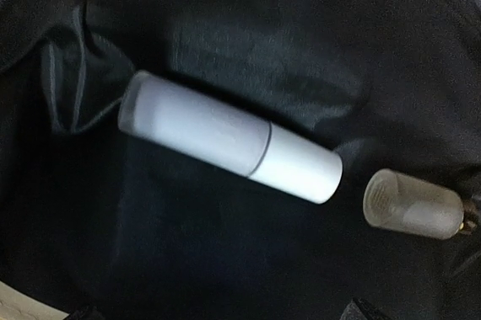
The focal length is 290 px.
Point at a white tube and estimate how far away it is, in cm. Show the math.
Pixel: (163, 112)
Endpoints: (220, 166), (243, 111)
Span in the image = sqrt((243 - 220)^2 + (166 - 111)^2) = 60 px
Actual span ≈ 2.9 cm
Distance from the camera = focal length * actual span / span in the image = 290 * 2.9 / 60 = 14.0 cm
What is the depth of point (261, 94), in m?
0.136
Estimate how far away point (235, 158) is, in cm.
14.0
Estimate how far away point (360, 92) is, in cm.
12.9
